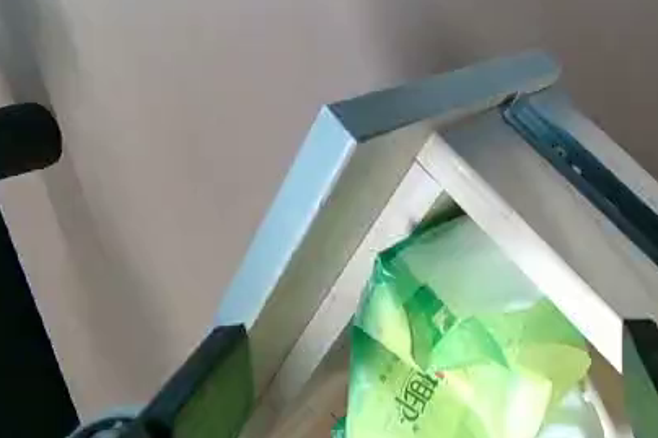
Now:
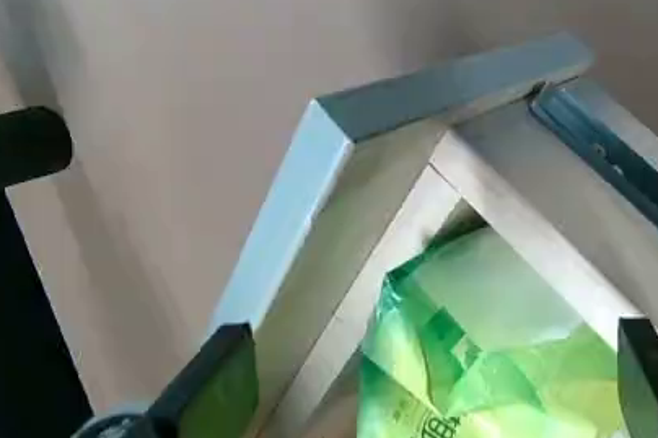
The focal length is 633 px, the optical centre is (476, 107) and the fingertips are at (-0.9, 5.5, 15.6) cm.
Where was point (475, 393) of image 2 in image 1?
[451, 353]
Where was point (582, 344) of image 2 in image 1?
[541, 313]
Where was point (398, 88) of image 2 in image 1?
[393, 96]
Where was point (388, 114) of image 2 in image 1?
[386, 118]
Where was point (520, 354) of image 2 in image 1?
[490, 320]
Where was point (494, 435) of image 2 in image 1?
[467, 392]
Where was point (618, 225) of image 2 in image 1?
[575, 216]
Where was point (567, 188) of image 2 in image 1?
[534, 185]
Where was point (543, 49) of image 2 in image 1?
[515, 64]
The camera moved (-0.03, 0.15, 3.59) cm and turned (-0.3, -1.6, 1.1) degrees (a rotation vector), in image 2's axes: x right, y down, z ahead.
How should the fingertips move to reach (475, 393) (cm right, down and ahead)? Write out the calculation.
Same point in image 1: (451, 353)
Lens distortion: small
Without the rotation = (451, 353) rotated by (0.3, 1.6, -1.1) degrees = (473, 349)
Shift in y = 349 - 393 = -44 px
Pixels from centre = 349 - 107 = 242 px
Depth = (focal length * move down - pixels from centre * move ahead) / shift = (633 * 0.15 - 242 * 3.59) / (-44) = (94.95 - 868.78) / (-44) = -773.83 / (-44) = 17.6 cm
Right of the camera = (x - centre x) * depth / focal length = (475 - 476) * 17.6 / 633 = 0.0 cm
Down from the camera = (y - centre y) * depth / focal length = (393 - 107) * 17.6 / 633 = 8.0 cm
Offset = (right, down, depth) - fingertips = (0.0, 8.0, 17.6) - (-0.9, 5.5, 15.6) = (0.9, 2.5, 2.0) cm
Between the fingers? no
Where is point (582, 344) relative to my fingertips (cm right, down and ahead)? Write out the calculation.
Same point in image 1: (541, 313)
Lens distortion: small
Without the rotation = (541, 313) rotated by (0.3, 1.6, -1.1) degrees = (563, 309)
Shift in y = 309 - 344 = -35 px
Pixels from centre = 309 - 107 = 202 px
Depth = (focal length * move down - pixels from centre * move ahead) / shift = (633 * 0.15 - 202 * 3.59) / (-35) = (94.95 - 725.18) / (-35) = -630.23 / (-35) = 18.0 cm
Right of the camera = (x - centre x) * depth / focal length = (582 - 476) * 18.0 / 633 = 3.0 cm
Down from the camera = (y - centre y) * depth / focal length = (344 - 107) * 18.0 / 633 = 6.7 cm
Offset = (right, down, depth) - fingertips = (3.0, 6.7, 18.0) - (-0.9, 5.5, 15.6) = (3.9, 1.2, 2.4) cm
Between the fingers? no
